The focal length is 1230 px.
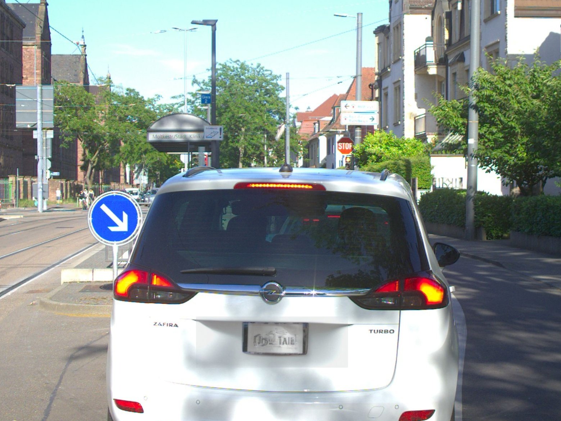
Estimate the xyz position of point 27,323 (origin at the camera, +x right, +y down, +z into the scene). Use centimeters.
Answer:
(-287, 127, 1398)

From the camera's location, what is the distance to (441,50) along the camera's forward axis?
63591 mm

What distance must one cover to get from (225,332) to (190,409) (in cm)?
40

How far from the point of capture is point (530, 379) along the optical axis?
10.4 meters

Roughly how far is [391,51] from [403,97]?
18.9 feet

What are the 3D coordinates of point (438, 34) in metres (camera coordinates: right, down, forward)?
(8.55, -9.43, 66.84)

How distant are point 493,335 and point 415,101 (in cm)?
5439

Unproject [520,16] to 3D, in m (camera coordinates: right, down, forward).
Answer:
(9.62, -7.73, 49.54)

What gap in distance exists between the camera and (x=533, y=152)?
112 feet

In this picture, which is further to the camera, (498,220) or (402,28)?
(402,28)

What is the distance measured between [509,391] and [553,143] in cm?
2167

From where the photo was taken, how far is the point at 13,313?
48.5ft

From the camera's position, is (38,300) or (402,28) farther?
(402,28)

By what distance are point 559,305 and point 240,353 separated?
11628mm

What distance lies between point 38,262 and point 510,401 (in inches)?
673

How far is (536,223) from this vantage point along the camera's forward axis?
29.6 metres

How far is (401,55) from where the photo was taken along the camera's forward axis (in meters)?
71.4

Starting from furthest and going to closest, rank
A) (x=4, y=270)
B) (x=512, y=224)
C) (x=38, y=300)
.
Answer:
1. (x=512, y=224)
2. (x=4, y=270)
3. (x=38, y=300)

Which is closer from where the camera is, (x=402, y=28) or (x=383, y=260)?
(x=383, y=260)

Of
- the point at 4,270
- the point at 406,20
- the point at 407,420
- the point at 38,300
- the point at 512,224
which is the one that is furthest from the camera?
the point at 406,20

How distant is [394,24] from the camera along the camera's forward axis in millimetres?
74907

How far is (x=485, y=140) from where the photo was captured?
113 feet

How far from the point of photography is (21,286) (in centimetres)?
1900
